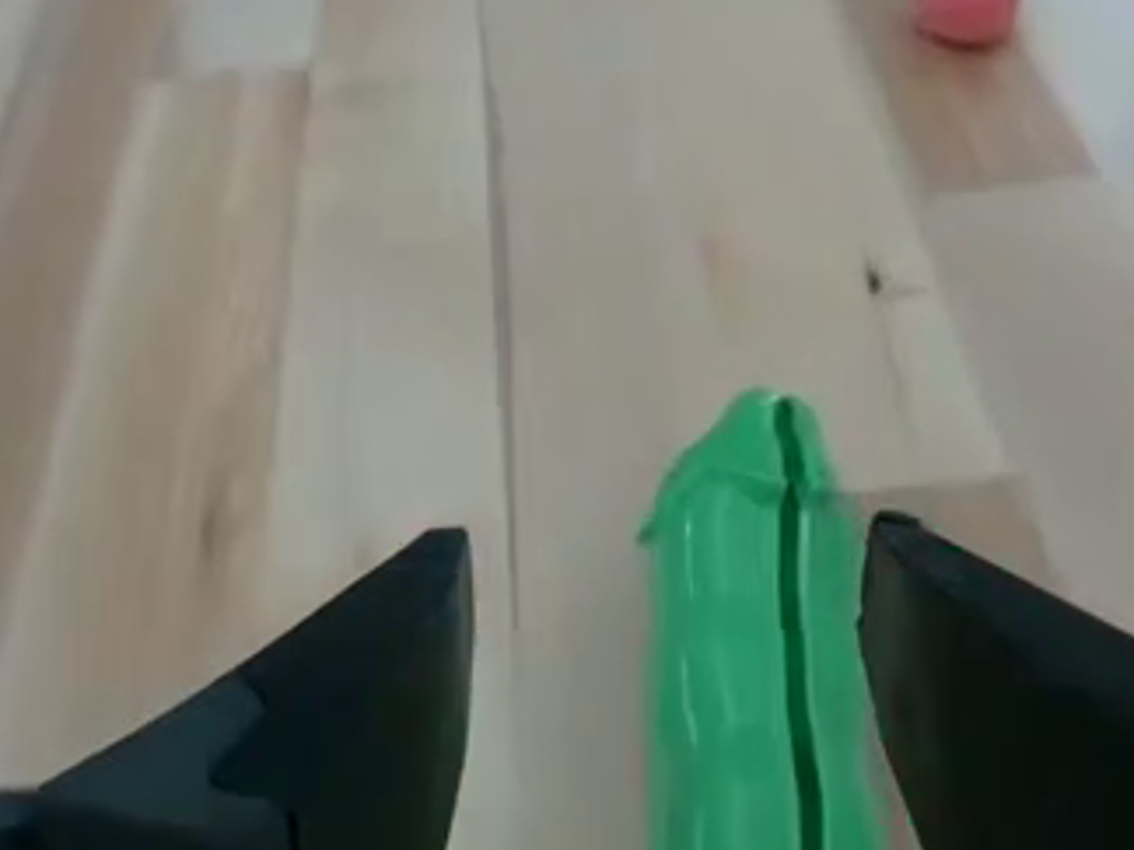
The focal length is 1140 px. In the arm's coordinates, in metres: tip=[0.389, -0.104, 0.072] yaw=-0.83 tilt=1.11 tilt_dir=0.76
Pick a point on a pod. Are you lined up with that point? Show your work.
Pod: pixel (750, 680)
Going straight down, the gripper lands at: (648, 796)
Error right in the image ≈ 0.014 m
Error up in the image ≈ 0.013 m
Image right, in the arm's axes = (cos(yaw), sin(yaw)) = (cos(-0.83), sin(-0.83)) = (0.675, -0.738)
Image up, in the arm's axes = (-sin(yaw), cos(yaw)) = (0.738, 0.675)
Move = error right * image right + error up * image up = 0.014 * (0.675, -0.738) + 0.013 * (0.738, 0.675) = (0.019, -0.002) m
New position = tip + move = (0.389, -0.104) + (0.019, -0.002) = (0.408, -0.106) m
Distance to move = sqrt(0.019^2 + (-0.002)^2) = 0.019 m
Lined up (within 0.02 m)? 0.019 < 0.02, so yes
